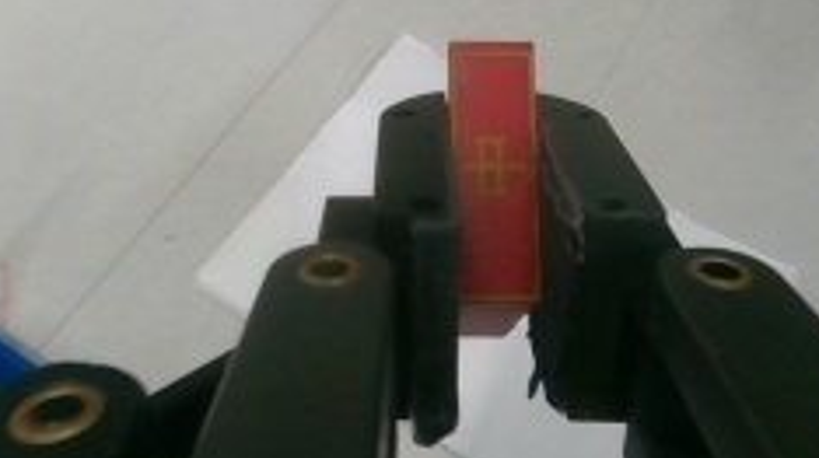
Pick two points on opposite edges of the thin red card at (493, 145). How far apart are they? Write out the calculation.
Real size ≈ 4.1 cm
Edge pixels: (491, 42), (497, 332)
Apparent size = √((497 − 491)² + (332 − 42)²) = 290 px
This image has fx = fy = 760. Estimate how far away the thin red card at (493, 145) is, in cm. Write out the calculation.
Distance = focal length × real size / apparent size = 760 × 4.1 / 290 = 10.7 cm
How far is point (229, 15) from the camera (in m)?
0.250
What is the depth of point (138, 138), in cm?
22.8
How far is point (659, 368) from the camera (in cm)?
8.2
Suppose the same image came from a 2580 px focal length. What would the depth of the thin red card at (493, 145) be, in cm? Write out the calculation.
Distance = focal length × real size / apparent size = 2580 × 4.1 / 290 = 36.5 cm
